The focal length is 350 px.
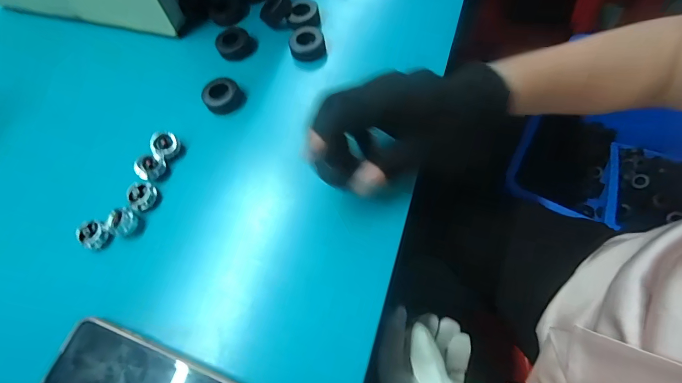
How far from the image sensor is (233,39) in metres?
0.383

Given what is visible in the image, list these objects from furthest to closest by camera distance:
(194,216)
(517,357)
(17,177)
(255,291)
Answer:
(517,357)
(17,177)
(194,216)
(255,291)

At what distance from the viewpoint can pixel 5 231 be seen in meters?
0.386

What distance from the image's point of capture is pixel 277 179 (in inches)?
12.40

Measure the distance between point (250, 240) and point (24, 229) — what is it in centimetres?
29.3

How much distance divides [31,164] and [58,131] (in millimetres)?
49

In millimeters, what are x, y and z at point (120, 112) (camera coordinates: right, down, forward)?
(-277, -99, 440)

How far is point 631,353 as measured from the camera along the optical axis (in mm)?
269

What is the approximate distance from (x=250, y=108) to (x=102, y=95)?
0.710ft

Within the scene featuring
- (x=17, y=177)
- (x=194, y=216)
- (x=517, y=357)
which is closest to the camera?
(x=194, y=216)

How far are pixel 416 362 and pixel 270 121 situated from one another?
253mm

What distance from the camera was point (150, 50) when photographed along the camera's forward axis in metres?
0.426

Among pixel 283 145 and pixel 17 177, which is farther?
pixel 17 177

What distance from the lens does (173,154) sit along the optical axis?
13.38 inches

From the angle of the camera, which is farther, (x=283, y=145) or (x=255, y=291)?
(x=283, y=145)

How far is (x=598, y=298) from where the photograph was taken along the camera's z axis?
0.363m

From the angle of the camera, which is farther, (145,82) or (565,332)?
(145,82)

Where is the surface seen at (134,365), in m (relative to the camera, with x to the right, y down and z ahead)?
(-0.151, 0.127, 0.257)

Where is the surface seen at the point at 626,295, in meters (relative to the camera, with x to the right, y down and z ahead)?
(0.254, 0.092, 0.313)

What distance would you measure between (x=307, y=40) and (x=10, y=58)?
1.149 ft

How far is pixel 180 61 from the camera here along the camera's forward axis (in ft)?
1.413

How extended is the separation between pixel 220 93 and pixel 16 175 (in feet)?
0.890

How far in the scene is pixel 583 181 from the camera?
1.041m
